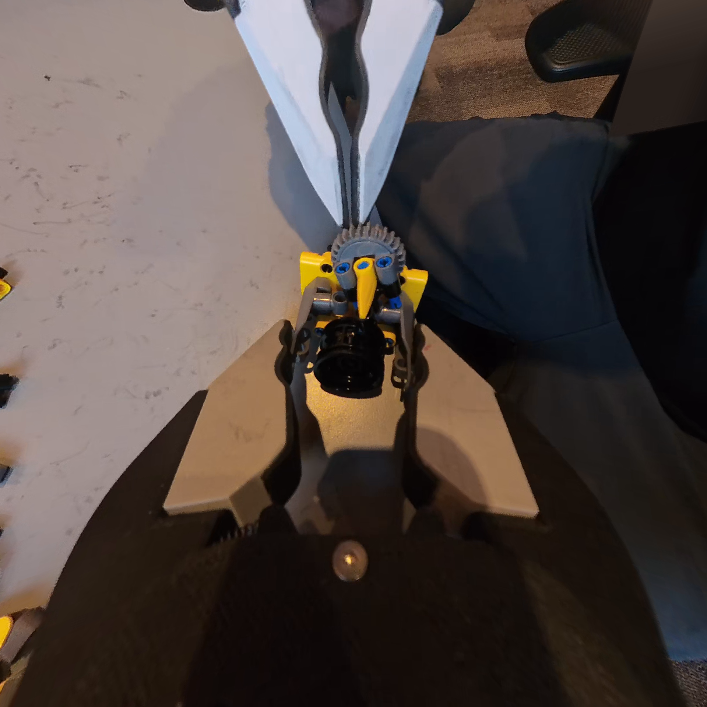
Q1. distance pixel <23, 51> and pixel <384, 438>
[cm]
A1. about 33 cm

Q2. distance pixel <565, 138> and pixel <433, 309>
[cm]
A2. about 20 cm

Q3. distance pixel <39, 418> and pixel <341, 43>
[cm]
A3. about 24 cm

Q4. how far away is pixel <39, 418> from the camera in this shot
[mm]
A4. about 138 mm

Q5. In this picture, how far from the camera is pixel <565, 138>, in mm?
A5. about 291 mm

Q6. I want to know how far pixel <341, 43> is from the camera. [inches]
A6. about 6 in

